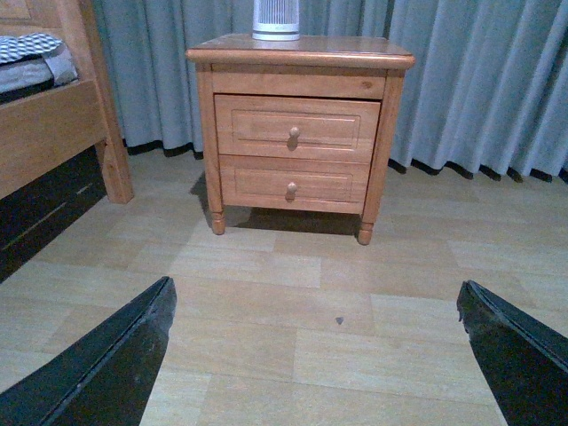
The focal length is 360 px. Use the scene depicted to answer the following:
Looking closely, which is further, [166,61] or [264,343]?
[166,61]

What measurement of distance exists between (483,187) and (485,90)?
1.152 feet

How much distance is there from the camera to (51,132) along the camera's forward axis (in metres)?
0.792

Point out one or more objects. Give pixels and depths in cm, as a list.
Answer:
- nightstand (301,82): 74.2 cm

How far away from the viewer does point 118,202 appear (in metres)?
1.170

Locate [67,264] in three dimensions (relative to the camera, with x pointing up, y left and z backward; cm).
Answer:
(-11.9, 54.8, -89.2)

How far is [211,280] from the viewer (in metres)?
0.861

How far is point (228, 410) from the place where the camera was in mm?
585

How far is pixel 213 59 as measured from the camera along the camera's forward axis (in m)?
0.720

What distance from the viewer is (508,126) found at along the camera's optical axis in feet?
3.861

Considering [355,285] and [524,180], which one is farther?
[524,180]

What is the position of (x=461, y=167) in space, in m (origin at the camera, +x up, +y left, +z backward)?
(0.206, -0.719, -1.427)

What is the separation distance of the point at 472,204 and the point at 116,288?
1120 mm

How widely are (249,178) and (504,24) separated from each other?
0.884m

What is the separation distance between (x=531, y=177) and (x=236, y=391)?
1.383 meters

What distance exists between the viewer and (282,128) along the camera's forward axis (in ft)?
2.631

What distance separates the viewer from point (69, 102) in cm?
84.2

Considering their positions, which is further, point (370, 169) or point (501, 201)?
point (501, 201)
